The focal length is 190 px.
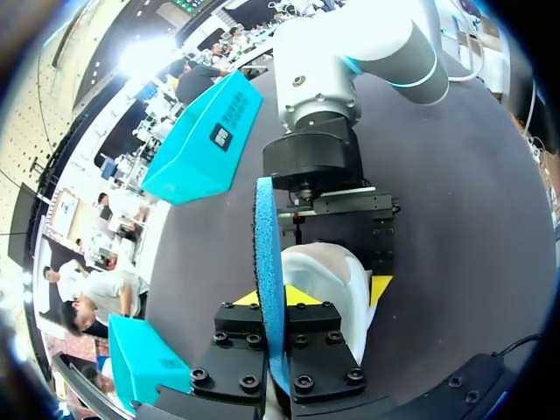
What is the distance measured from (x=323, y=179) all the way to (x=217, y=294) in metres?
0.276

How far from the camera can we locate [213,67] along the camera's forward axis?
1.276m

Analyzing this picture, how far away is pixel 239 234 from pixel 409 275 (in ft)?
0.897

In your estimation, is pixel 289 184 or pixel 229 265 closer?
pixel 289 184

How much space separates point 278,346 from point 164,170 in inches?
15.58

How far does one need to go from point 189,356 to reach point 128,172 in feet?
16.827

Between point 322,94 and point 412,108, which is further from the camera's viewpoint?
point 412,108

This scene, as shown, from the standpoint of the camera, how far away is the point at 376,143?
24.3 centimetres

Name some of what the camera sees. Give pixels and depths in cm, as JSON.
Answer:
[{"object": "blue insole", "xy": [269, 263], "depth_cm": 6.1}]

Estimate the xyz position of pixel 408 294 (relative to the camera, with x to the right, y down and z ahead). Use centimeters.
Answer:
(14.0, 8.7, 15.0)

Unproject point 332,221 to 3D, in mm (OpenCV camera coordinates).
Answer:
(72, 10, 238)

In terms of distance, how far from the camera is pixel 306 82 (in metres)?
0.148

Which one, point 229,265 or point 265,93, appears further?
point 265,93

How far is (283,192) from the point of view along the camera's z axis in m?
0.308

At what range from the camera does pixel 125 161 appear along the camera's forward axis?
139.03 inches

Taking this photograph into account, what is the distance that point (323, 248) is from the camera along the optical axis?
122 millimetres

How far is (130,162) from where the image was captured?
11.946 ft

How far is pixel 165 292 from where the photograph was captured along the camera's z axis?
0.397 meters
